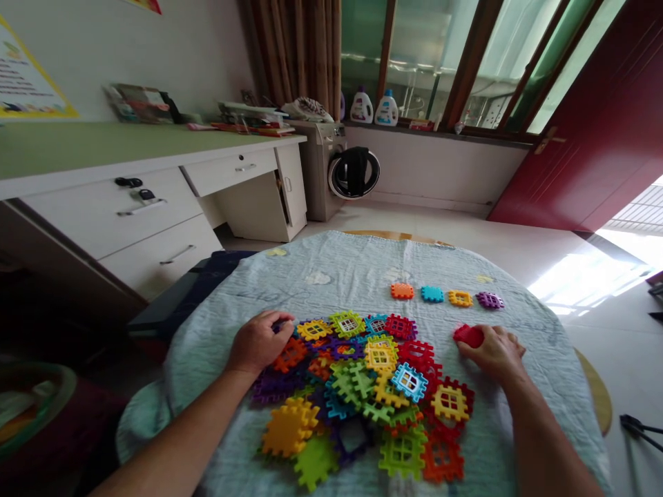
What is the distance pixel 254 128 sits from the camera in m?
1.070

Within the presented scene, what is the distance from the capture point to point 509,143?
1453 mm

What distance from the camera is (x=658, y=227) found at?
1956 mm

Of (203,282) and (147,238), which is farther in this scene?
(147,238)

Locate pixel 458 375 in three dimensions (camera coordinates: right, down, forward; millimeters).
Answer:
(219, 295, 335)

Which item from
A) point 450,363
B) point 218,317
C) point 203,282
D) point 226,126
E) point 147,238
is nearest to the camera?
point 450,363

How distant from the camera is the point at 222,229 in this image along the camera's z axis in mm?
1610

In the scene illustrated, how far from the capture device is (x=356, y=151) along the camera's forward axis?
1.450m

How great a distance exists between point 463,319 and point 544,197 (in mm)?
2276

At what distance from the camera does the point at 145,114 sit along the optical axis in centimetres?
107.0

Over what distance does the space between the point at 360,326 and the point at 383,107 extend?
208.2cm

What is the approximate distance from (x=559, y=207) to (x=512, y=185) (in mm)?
697

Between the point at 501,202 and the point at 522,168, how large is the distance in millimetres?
449

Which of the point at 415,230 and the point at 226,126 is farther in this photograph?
the point at 415,230

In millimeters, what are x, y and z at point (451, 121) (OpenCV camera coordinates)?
(978, -1407, 1554)

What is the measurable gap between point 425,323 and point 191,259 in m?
0.738

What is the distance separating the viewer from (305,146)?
133.1 cm

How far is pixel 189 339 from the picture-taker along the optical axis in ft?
1.447

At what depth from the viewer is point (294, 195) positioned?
53.65 inches

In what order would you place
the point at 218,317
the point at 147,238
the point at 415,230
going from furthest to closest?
the point at 415,230 > the point at 147,238 > the point at 218,317

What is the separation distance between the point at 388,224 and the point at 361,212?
34.6 centimetres

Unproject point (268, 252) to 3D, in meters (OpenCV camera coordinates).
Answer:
(-0.163, 0.015, 0.659)
